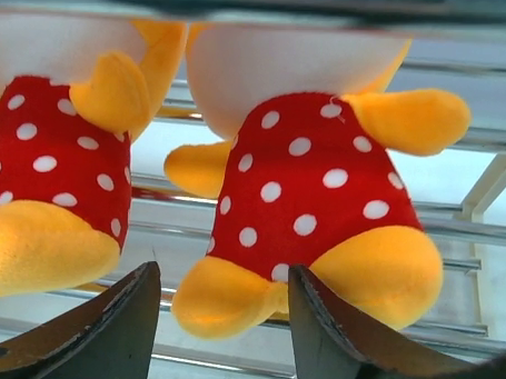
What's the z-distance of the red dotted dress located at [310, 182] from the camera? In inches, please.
around 6.2 in
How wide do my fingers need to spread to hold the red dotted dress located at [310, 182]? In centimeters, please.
around 7.0 cm
